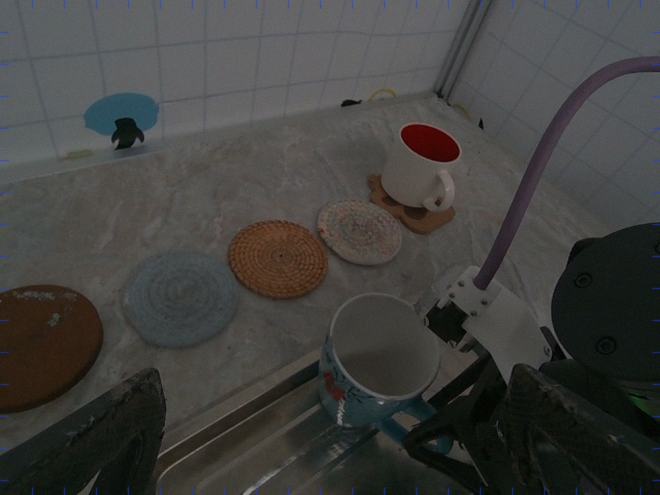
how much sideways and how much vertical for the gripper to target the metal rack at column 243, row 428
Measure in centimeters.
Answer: 7.1 cm left, 20.4 cm down
